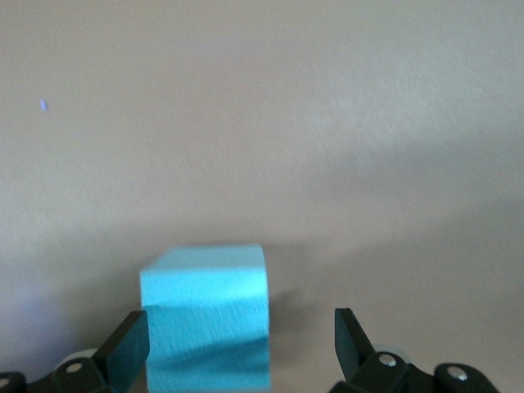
To point the jaws dead-on at the light blue block at (206,302), how much should they move horizontally and vertically in the tool frame in m? Format: JSON Positive means left and up. Answer: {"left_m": 0.016, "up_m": 0.013}
